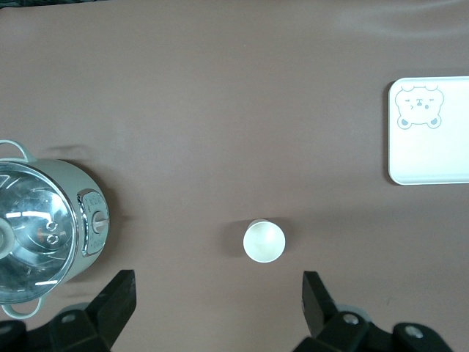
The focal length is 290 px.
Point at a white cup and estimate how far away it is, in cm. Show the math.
Position in the image: (264, 238)
Opposite edges: (264, 219), (264, 262)
Size in pixels = 262 - 219 = 43 px
Real size ~ 7.7 cm
Distance from the camera = focal length * real size / size in pixels = 290 * 7.7 / 43 = 51.9 cm
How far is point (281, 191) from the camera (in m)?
0.602
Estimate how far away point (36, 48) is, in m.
0.585
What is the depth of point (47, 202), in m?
0.522
